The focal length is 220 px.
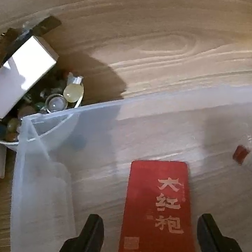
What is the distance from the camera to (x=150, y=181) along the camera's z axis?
0.610 feet

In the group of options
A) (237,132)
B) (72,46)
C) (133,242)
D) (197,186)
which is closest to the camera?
(133,242)

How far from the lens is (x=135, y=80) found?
29.6 cm

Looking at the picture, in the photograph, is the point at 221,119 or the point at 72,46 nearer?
the point at 221,119

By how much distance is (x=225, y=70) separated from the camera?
1.054 ft

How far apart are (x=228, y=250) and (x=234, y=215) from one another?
0.113 m

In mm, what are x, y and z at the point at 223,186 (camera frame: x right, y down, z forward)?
(93, 56, 186)

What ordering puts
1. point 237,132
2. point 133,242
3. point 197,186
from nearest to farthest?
point 133,242, point 197,186, point 237,132

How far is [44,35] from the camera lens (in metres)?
0.218

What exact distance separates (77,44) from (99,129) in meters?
0.125

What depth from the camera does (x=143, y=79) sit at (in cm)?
29.8

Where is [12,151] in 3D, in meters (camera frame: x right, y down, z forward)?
(-0.140, 0.025, 0.237)

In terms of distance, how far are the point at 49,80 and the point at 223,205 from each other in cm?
21.0

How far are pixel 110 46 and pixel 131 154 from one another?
0.450 feet

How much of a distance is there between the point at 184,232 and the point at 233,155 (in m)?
0.111

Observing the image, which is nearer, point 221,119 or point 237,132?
point 221,119

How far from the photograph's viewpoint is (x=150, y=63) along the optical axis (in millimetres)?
286

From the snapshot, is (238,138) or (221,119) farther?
(238,138)

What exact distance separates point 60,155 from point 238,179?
0.568 ft

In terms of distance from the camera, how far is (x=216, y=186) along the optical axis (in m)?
0.187

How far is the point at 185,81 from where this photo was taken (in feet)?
1.048

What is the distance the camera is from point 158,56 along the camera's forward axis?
281 millimetres

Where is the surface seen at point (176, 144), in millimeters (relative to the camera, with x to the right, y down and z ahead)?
(50, 18, 210)
